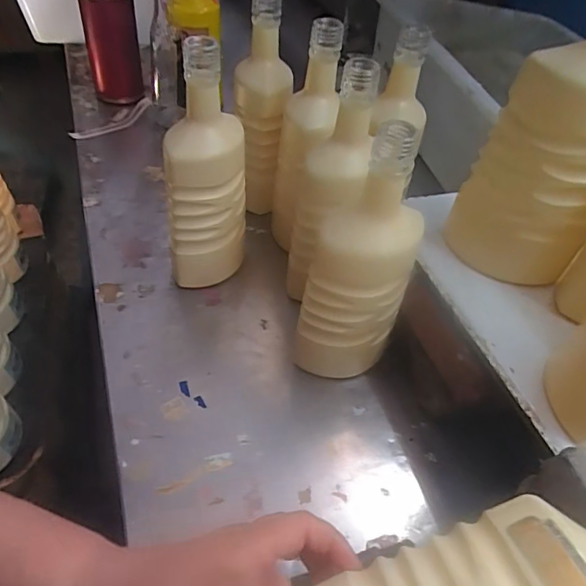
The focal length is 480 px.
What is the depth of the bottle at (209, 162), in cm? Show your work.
Edge pixels: (204, 36), (202, 288)
Physical size ≈ 25.3 cm
Apparent size = sqrt((204 - 202)^2 + (288 - 36)^2) = 252 px
Depth = focal length * physical size / apparent size = 480 * 25.3 / 252 = 48.2 cm
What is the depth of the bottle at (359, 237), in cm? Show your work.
Edge pixels: (403, 120), (328, 377)
Physical size ≈ 23.9 cm
Apparent size = sqrt((403 - 328)^2 + (377 - 120)^2) = 268 px
Depth = focal length * physical size / apparent size = 480 * 23.9 / 268 = 42.8 cm
